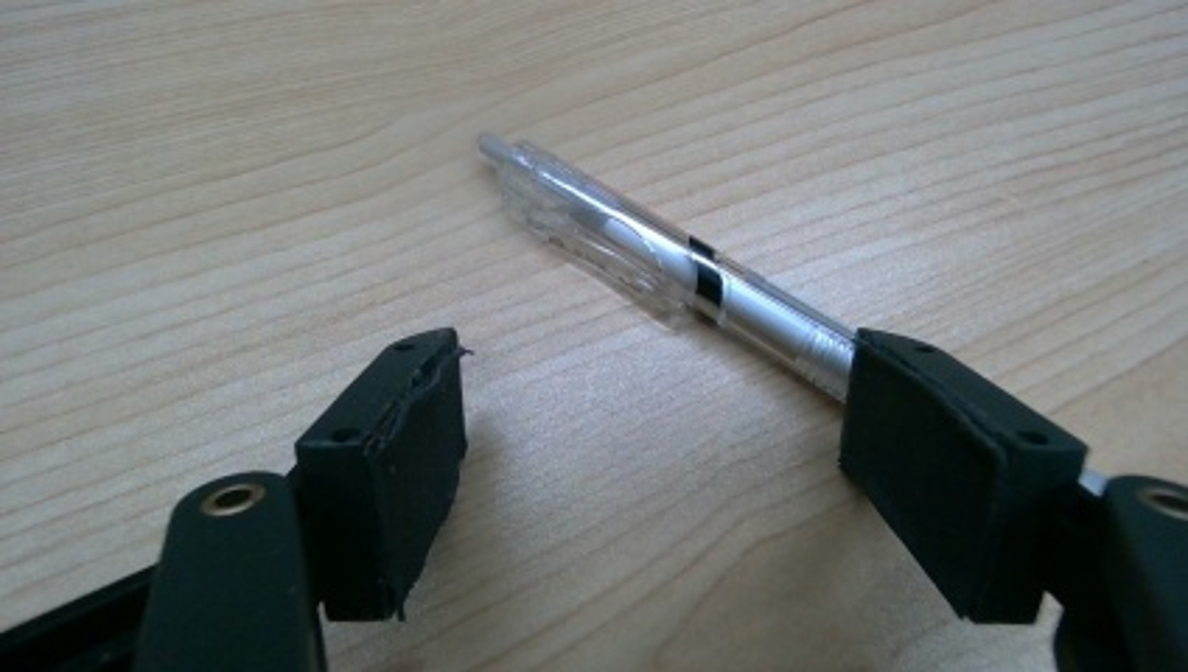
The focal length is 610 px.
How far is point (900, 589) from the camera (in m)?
0.095
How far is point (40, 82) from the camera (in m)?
0.155
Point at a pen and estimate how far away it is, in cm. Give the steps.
Pixel: (659, 259)
Endpoints: (640, 305), (682, 233)
Span in pixels = √((682 - 640)² + (305 - 233)²) = 83 px
Physical span ≈ 1.7 cm
Distance = focal length · physical span / span in pixels = 610 · 1.7 / 83 = 12.5 cm
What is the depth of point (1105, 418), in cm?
10.9
